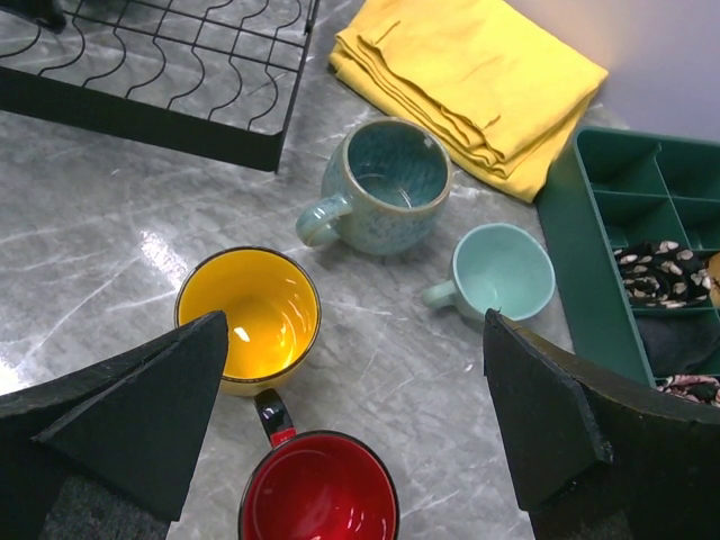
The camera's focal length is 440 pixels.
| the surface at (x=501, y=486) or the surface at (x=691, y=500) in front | The surface at (x=691, y=500). |
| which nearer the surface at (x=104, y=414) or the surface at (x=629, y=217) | The surface at (x=104, y=414). |
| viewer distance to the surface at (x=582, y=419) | 8 cm. |
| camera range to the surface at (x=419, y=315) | 40 cm. |
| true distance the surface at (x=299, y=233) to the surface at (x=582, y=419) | 28 cm. |
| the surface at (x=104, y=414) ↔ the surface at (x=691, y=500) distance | 9 cm. |
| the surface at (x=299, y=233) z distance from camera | 34 cm. |
